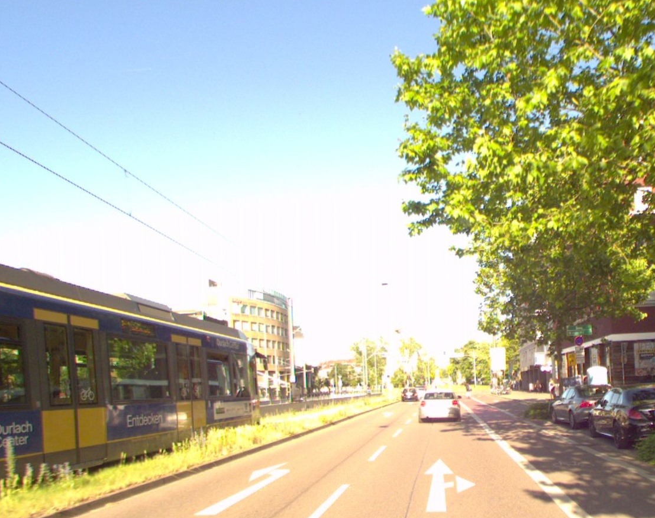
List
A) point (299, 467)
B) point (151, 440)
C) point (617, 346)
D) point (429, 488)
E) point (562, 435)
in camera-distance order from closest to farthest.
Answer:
point (429, 488), point (299, 467), point (151, 440), point (562, 435), point (617, 346)

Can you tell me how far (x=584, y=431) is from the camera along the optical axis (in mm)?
15968

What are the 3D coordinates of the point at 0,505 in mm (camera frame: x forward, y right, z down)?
(6839, -3607, 2770)

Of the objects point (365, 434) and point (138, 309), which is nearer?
point (138, 309)

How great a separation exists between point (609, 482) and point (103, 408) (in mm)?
8493

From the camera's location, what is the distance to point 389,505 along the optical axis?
6.73 m

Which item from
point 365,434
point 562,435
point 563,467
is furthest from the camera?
point 365,434

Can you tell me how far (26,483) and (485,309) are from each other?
19.1 m

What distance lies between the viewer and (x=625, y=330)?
3537cm

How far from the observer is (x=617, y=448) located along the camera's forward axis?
1177 centimetres

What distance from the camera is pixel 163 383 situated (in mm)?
12635

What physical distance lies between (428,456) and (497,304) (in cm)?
1670

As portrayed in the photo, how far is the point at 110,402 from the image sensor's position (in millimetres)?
10654

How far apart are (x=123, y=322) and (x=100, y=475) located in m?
3.27

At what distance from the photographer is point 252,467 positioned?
1077 cm

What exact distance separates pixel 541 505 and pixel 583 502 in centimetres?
60

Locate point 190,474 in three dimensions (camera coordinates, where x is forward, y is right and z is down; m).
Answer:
(10.16, -2.35, 3.74)

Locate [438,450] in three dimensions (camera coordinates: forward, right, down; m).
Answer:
(12.42, 2.54, 4.27)

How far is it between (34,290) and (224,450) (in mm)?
5254

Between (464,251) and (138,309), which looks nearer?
(464,251)

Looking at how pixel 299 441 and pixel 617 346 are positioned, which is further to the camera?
pixel 617 346

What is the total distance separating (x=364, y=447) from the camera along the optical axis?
13.8 metres

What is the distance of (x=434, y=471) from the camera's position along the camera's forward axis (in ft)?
30.6
